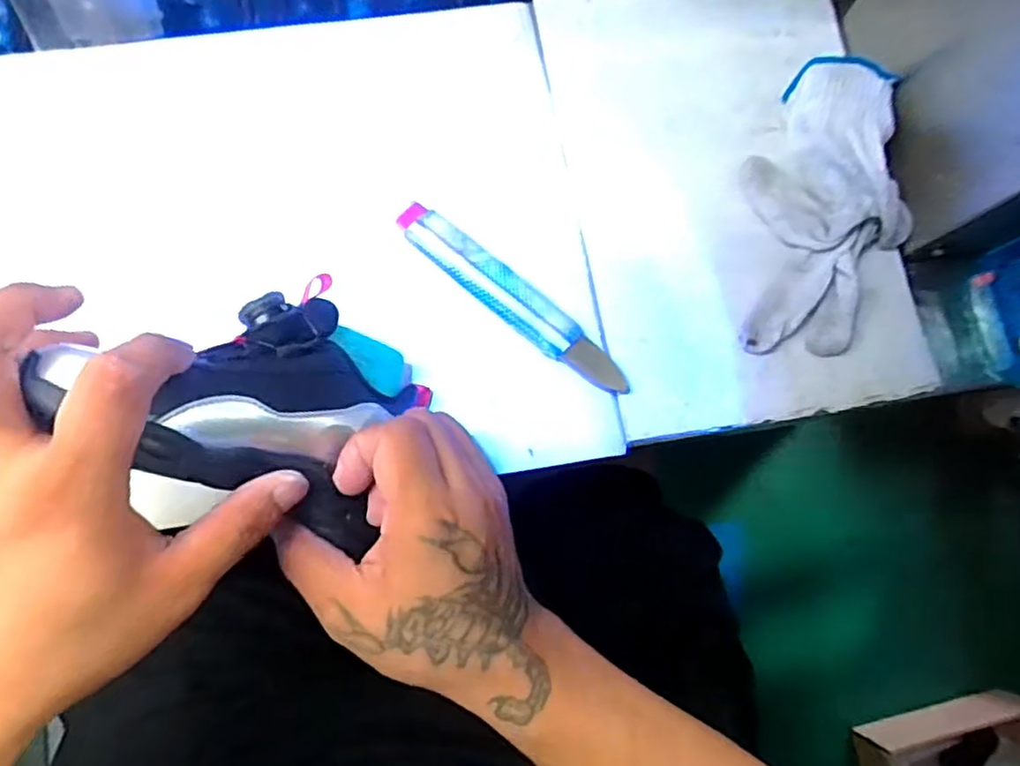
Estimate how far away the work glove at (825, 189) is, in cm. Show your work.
Edges: (825, 55), (829, 356)
Physical size parallel to the image plane: about 17.8 cm
Size in pixels = sqrt((829 - 825)^2 + (356 - 55)^2) = 301 px
Focal length: about 670 px
Depth = focal length * physical size / size in pixels = 670 * 17.8 / 301 = 39.6 cm
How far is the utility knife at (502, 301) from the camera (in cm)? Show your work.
Edges: (402, 211), (629, 392)
Physical size parallel to the image plane: about 17.0 cm
Size in pixels = sqrt((629 - 402)^2 + (392 - 211)^2) = 290 px
Depth = focal length * physical size / size in pixels = 670 * 17.0 / 290 = 39.3 cm
